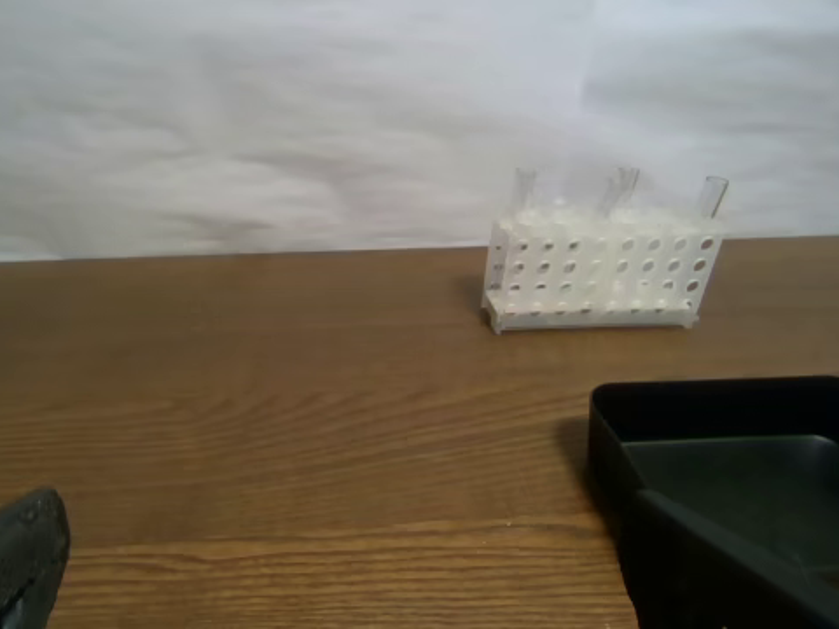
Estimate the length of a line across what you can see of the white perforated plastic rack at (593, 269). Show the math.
Actual size ≈ 18.0 cm
Edges: (488, 254), (718, 246)
Size in pixels = √((718 − 488)² + (254 − 246)²) = 230 px
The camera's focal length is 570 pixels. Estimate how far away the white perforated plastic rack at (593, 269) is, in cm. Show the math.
Depth = focal length × actual size / size in pixels = 570 × 18.0 / 230 = 44.6 cm
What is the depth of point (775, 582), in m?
0.07
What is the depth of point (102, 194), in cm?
59.4
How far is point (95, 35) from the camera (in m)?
0.52
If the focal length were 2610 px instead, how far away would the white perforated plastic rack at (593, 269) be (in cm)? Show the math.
Depth = focal length × actual size / size in pixels = 2610 × 18.0 / 230 = 204.3 cm
